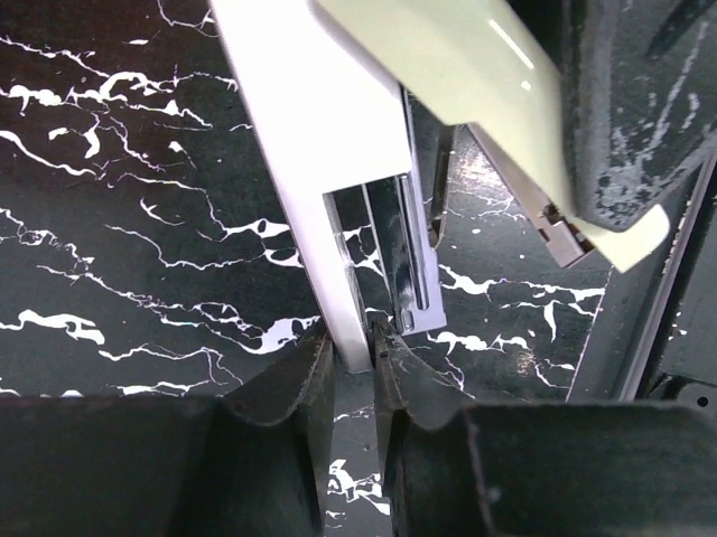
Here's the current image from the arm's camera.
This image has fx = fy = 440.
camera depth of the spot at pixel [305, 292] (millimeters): 253
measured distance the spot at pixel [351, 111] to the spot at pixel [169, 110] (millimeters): 201
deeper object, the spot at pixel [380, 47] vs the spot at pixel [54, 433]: spot at pixel [380, 47]
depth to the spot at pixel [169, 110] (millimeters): 243
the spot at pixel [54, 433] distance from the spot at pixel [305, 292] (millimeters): 221
